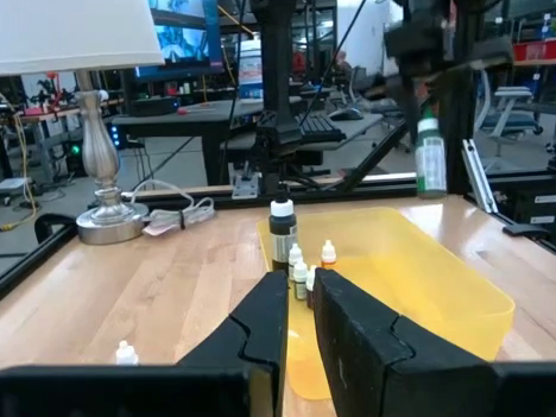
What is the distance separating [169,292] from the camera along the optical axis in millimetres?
477

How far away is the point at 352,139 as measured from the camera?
3.593 feet

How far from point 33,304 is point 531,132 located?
4490mm

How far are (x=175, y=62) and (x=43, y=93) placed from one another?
10.582 feet

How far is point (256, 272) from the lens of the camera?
512mm

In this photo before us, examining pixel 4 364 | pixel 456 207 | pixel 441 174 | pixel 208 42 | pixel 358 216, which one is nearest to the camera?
pixel 4 364

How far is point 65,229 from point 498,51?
0.687m

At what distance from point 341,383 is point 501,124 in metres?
3.982

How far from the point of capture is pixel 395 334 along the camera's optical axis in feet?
0.224

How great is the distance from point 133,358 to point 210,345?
313 millimetres

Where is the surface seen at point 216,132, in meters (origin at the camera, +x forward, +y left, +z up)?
(1.071, 0.172, 0.212)

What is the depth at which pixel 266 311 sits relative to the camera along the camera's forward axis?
7.7 cm

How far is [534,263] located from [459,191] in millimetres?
271

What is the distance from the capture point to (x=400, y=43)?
437 mm

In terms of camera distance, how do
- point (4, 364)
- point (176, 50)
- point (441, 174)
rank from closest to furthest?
point (4, 364) < point (441, 174) < point (176, 50)

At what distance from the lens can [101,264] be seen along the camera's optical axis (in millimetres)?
559

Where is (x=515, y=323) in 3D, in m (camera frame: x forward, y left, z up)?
(0.388, -0.234, -0.114)

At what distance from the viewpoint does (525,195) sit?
75.0cm

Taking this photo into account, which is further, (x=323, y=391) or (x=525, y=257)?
(x=525, y=257)

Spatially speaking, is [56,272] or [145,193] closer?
[56,272]

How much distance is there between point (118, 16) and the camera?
1.775ft

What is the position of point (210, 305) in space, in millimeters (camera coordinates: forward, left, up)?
(443, 79, -113)

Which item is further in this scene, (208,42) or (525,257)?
(208,42)
